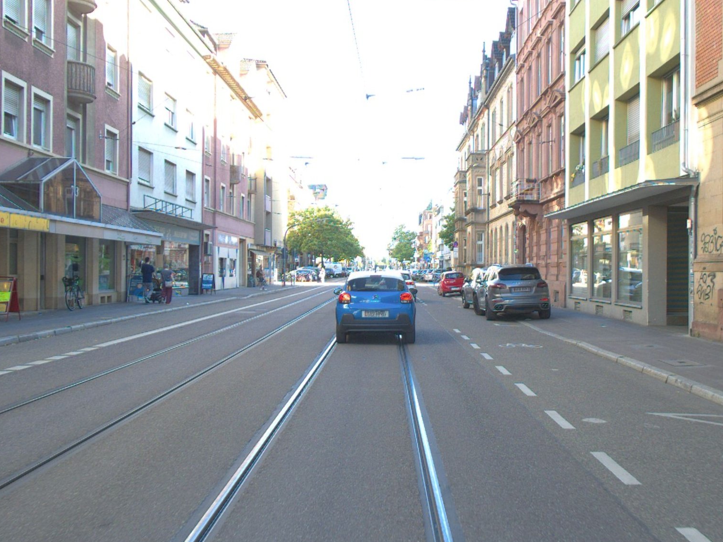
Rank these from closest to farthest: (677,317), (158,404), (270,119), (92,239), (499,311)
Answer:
(158,404) < (677,317) < (499,311) < (92,239) < (270,119)

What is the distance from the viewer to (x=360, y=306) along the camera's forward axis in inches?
616

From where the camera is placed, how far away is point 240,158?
57.6 m

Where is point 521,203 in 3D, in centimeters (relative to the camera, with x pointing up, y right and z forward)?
(288, 717, 3433)

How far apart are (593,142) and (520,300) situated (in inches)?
253

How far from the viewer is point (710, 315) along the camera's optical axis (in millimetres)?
16367

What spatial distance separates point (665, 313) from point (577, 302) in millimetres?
7986

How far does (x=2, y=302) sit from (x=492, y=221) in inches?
1395

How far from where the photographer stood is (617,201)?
21794mm

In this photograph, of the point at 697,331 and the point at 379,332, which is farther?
the point at 697,331

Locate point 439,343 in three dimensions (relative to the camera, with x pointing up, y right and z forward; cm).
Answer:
(-146, 166, 1624)

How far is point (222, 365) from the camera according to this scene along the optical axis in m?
12.5

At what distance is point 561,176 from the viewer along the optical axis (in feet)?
99.5

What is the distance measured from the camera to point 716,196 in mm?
16262

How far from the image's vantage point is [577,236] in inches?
1115

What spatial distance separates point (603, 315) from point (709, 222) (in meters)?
7.76

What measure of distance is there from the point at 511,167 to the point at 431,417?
122 ft

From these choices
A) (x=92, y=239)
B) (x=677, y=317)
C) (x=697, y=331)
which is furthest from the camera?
(x=92, y=239)

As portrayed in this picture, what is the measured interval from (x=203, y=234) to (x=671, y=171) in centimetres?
3232

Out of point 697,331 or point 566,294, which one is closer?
point 697,331

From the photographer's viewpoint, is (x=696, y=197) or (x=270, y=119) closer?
(x=696, y=197)

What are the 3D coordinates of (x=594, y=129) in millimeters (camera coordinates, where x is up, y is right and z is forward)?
(4607, 7961, 25995)

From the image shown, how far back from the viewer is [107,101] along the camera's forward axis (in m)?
30.7
